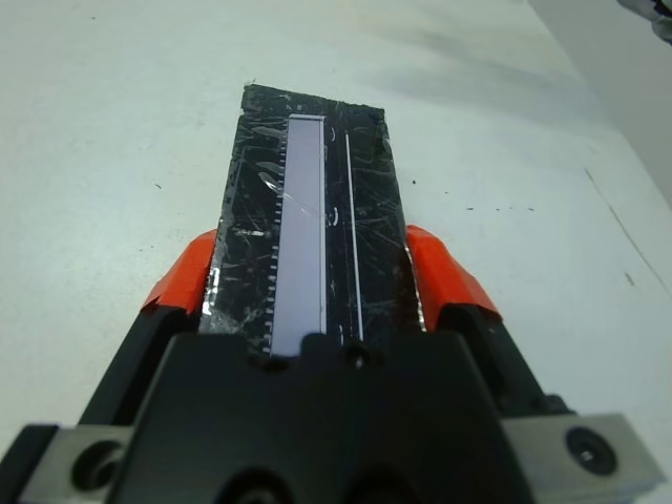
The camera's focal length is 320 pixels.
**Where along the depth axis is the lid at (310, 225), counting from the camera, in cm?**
11.0 cm

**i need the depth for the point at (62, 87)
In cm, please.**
16.7 cm

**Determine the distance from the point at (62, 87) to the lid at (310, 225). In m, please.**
0.167 m

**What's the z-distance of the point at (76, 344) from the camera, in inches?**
4.3 in

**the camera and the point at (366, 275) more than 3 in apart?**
yes

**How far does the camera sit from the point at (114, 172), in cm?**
14.7 cm

